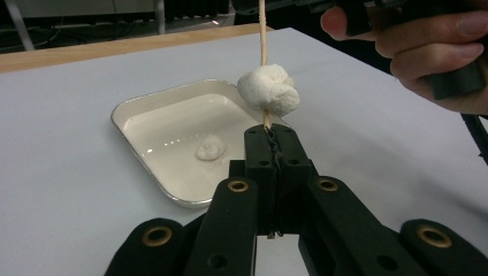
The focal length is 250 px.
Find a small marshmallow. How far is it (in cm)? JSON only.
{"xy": [210, 148], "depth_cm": 24.7}
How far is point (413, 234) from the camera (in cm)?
5.7
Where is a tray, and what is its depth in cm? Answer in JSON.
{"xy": [138, 106], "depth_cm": 27.0}
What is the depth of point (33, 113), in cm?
25.2
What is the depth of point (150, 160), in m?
0.23
